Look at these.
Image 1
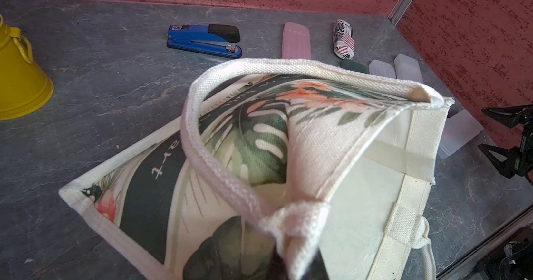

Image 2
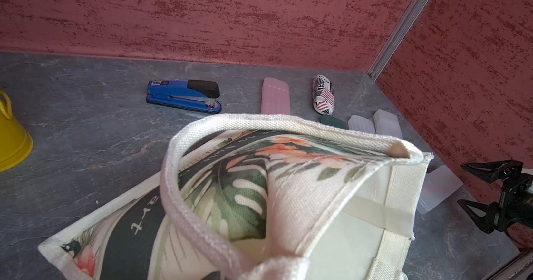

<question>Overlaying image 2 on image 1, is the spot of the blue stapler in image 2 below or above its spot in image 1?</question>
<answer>below</answer>
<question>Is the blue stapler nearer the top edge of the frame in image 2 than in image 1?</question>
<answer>no</answer>
